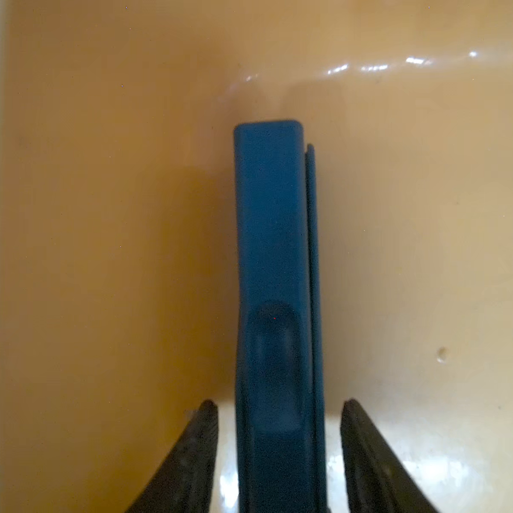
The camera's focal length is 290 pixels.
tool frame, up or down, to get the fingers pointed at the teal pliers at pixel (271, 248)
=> up
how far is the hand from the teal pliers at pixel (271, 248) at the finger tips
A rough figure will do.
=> 5 centimetres
